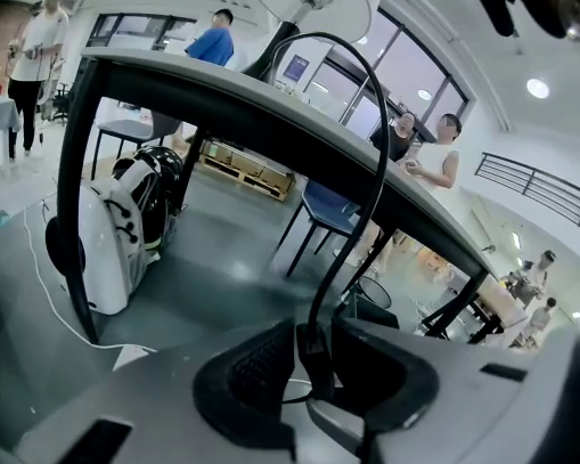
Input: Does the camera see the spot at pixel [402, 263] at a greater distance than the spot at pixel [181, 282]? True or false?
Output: True.
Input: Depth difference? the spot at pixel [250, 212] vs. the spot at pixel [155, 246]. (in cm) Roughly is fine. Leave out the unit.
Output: 88
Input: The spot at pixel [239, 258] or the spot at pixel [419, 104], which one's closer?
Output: spot at pixel [239, 258]
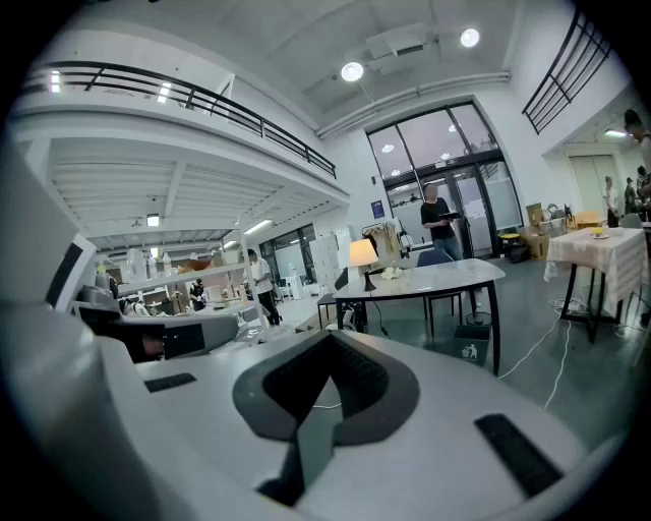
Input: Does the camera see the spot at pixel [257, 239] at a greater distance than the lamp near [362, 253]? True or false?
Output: True.
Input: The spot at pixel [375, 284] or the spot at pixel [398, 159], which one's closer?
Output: spot at pixel [375, 284]
